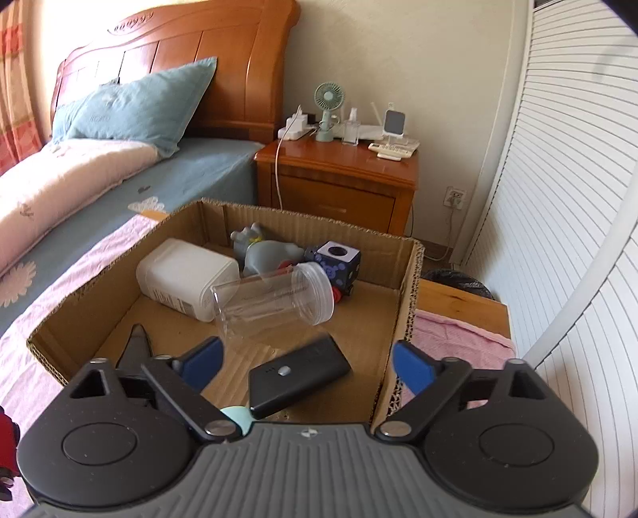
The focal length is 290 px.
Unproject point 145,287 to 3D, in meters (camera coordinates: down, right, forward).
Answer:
(0.013, -0.157, 0.256)

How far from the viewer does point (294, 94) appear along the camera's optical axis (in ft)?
3.322

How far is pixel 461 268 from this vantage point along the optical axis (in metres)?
1.213

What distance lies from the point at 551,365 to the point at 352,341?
1.370 feet

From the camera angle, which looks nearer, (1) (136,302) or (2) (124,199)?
(1) (136,302)

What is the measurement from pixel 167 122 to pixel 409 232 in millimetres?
1068

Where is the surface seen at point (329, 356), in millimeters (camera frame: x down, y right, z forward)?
(61, 16, 214)

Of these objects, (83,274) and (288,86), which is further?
(288,86)

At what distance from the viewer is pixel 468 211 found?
1.098 meters

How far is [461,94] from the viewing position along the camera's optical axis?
0.839 metres

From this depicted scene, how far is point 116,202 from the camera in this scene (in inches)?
25.03

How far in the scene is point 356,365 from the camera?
0.753 ft

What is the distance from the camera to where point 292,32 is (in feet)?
2.832

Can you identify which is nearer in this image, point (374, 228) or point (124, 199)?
point (124, 199)

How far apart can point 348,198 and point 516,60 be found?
0.851 meters

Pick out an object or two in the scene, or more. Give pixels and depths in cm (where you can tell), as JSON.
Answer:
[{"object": "grey toy", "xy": [263, 249], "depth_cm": 28.0}, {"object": "white jug", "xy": [184, 279], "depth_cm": 24.3}, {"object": "clear jar", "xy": [275, 299]}, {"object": "box", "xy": [407, 303]}, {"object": "dark cube", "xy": [337, 263], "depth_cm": 25.7}, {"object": "bed", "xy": [80, 171], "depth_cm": 58.0}]

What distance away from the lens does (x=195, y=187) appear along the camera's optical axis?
0.706 meters

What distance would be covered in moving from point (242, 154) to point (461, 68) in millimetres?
853
